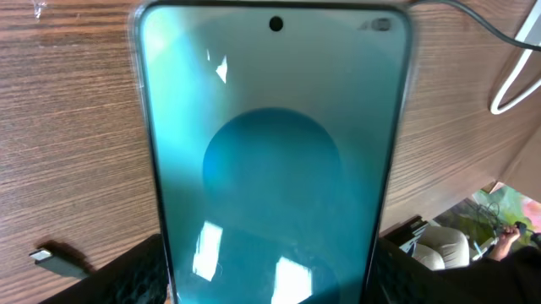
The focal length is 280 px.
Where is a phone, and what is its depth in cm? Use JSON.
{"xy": [273, 77], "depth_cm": 6.7}
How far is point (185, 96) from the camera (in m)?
0.068
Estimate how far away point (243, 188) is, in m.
0.077
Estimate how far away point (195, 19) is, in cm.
6.2
